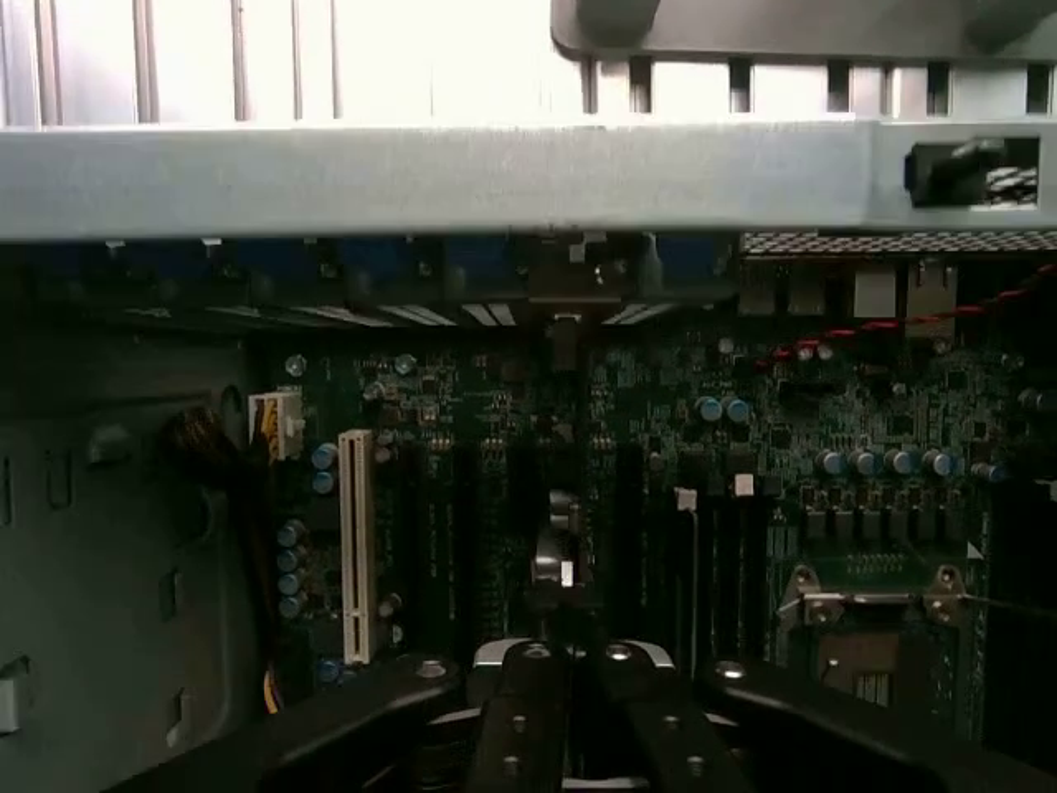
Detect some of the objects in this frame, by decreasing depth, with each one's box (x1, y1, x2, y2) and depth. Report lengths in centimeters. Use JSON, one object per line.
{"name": "blue capacitor", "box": [317, 659, 342, 684], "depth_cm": 24.7}
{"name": "green motherboard", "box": [259, 309, 1016, 735], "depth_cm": 24.7}
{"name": "blue capacitor", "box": [277, 596, 306, 620], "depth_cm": 24.4}
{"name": "blue capacitor", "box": [277, 573, 301, 596], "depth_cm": 24.4}
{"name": "blue capacitor", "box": [276, 519, 306, 548], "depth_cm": 24.3}
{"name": "blue capacitor", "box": [276, 548, 301, 573], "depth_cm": 24.3}
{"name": "blue capacitor", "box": [1019, 388, 1057, 413], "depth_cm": 24.2}
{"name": "blue capacitor", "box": [312, 471, 335, 496], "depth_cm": 24.1}
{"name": "blue capacitor", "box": [310, 443, 339, 471], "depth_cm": 24.1}
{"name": "blue capacitor", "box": [723, 396, 750, 425], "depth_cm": 23.9}
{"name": "blue capacitor", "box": [885, 449, 917, 476], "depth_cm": 23.9}
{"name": "blue capacitor", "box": [849, 449, 880, 477], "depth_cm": 23.9}
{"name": "blue capacitor", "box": [816, 449, 846, 476], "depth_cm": 23.9}
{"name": "blue capacitor", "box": [971, 463, 1009, 484], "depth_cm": 23.9}
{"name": "blue capacitor", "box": [699, 396, 723, 423], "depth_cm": 23.9}
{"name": "blue capacitor", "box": [923, 449, 955, 477], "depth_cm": 23.9}
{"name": "white expansion slot", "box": [337, 430, 378, 664], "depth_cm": 23.4}
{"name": "red wire", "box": [756, 264, 1057, 368], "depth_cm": 21.8}
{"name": "black cable bundle", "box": [159, 406, 279, 661], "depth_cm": 18.0}

